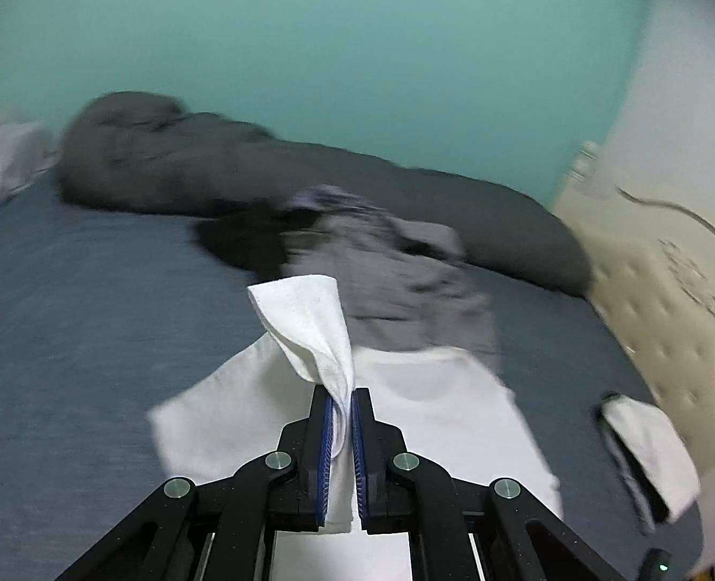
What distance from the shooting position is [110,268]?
0.496m

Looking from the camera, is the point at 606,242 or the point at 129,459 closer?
the point at 129,459

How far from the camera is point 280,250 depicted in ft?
2.017

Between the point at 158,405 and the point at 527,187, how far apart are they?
1420mm

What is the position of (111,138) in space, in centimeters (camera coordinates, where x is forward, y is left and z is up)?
(55.8, 57.1, 36.9)

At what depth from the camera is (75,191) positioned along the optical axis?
1.821ft

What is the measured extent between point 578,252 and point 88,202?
150.0 centimetres

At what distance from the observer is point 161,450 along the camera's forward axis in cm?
31.9

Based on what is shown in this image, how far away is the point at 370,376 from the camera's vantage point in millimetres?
498

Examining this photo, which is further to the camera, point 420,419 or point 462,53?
point 462,53

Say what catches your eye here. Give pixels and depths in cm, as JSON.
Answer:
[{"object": "teal wall", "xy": [312, 39], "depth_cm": 79.5}, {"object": "dark grey duvet", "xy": [167, 157], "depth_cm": 61.8}]

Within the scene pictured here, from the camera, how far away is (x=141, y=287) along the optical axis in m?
0.498

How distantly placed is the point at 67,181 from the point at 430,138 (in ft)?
3.630

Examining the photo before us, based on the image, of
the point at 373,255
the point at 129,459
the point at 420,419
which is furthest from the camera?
the point at 373,255

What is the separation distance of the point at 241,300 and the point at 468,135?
972 millimetres

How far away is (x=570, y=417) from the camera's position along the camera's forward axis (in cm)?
59.8

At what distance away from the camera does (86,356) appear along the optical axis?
35.8cm

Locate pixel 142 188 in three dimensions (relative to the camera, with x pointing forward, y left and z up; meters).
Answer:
(0.608, 0.480, 0.238)
